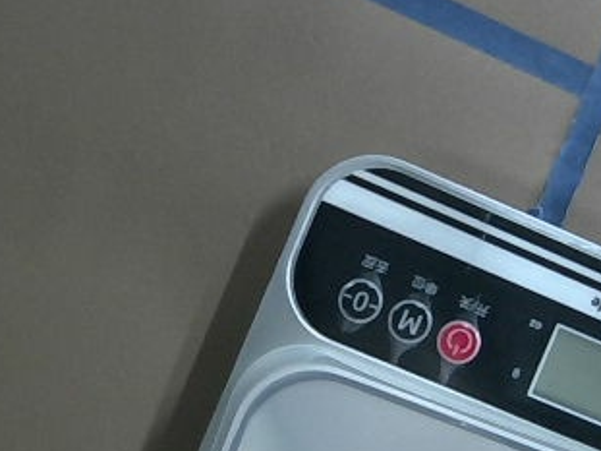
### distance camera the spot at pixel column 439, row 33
10.1 inches.

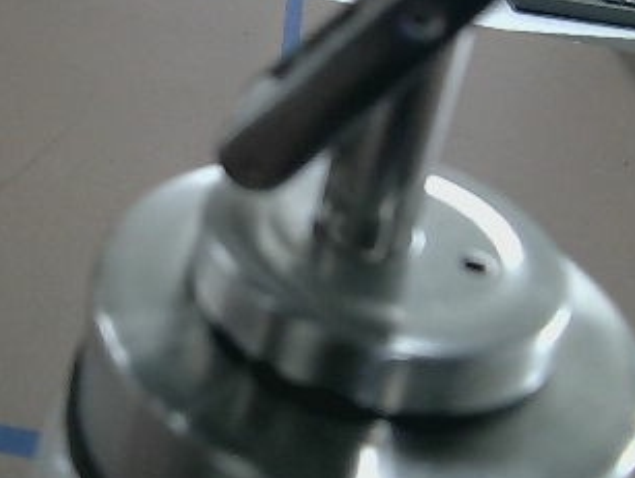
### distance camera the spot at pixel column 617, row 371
3.5 inches.

